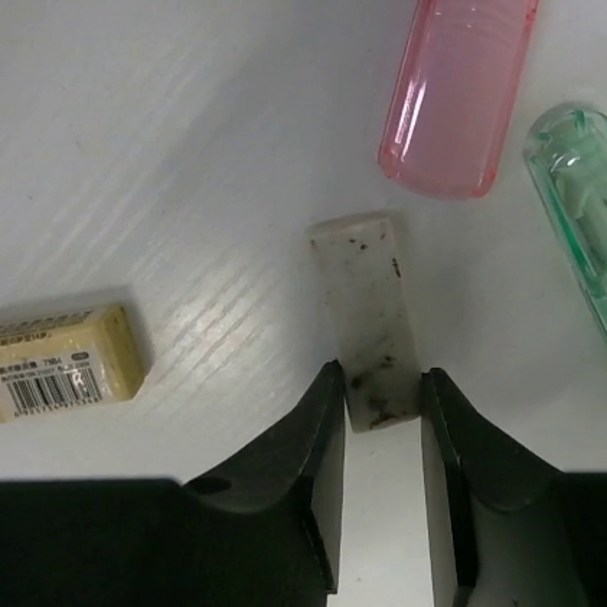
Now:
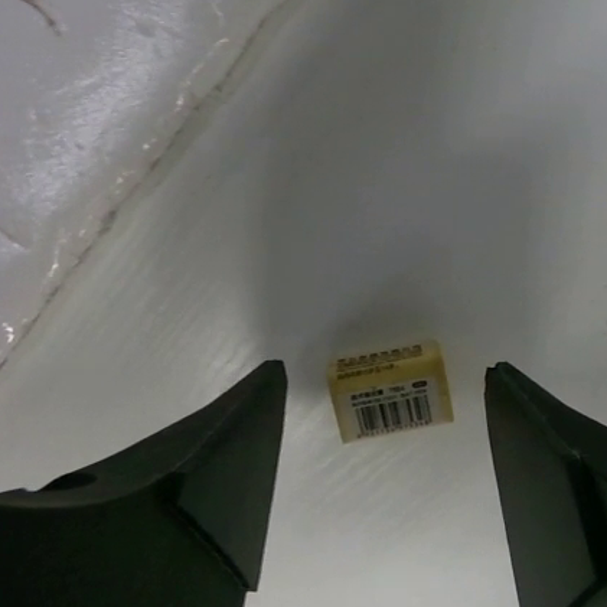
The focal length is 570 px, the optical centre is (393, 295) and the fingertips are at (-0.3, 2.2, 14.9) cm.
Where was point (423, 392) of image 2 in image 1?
[86, 365]
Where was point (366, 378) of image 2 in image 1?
[14, 348]
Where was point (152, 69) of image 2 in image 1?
out of view
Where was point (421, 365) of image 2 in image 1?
[80, 334]
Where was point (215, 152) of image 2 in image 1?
out of view
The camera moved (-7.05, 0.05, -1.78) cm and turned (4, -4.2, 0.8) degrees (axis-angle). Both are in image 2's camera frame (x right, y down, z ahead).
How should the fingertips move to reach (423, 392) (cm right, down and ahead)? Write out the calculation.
Match in image 1: (86, 365)
Lens distortion: small
Corrected for the turn = (86, 365) rotated by (-4, 4.2, -0.8) degrees = (136, 406)
Disparity in x = 136 - 423 = -287 px
Pixels from centre = 136 - 393 = -257 px
Depth = (focal length * move right - pixels from centre * move ahead) / disparity = (570 * (-7.05) - (-257) * (-1.78)) / (-287) = (-4018.5 - 457.46) / (-287) = -4475.96 / (-287) = 15.6 cm
Right of the camera = (x - centre x) * depth / focal length = (423 - 393) * 15.6 / 570 = 0.8 cm
Down from the camera = (y - centre y) * depth / focal length = (392 - 295) * 15.6 / 570 = 2.7 cm
From the fingertips = (right, down, depth) - fingertips = (0.8, 2.7, 15.6) - (-0.3, 2.2, 14.9) = (1.1, 0.5, 0.7) cm
Between the fingers? yes
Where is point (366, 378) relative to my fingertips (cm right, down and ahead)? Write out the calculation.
Match in image 1: (14, 348)
Lens distortion: small
Corrected for the turn = (14, 348) rotated by (-4, 4.2, -0.8) degrees = (70, 390)
Disparity in x = 70 - 366 = -296 px
Pixels from centre = 70 - 393 = -323 px
Depth = (focal length * move right - pixels from centre * move ahead) / disparity = (570 * (-7.05) - (-323) * (-1.78)) / (-296) = (-4018.5 - 574.94) / (-296) = -4593.44 / (-296) = 15.5 cm
Right of the camera = (x - centre x) * depth / focal length = (366 - 393) * 15.5 / 570 = -0.7 cm
Down from the camera = (y - centre y) * depth / focal length = (378 - 295) * 15.5 / 570 = 2.3 cm
From the fingertips = (right, down, depth) - fingertips = (-0.7, 2.3, 15.5) - (-0.3, 2.2, 14.9) = (-0.4, 0.1, 0.6) cm
Between the fingers? yes
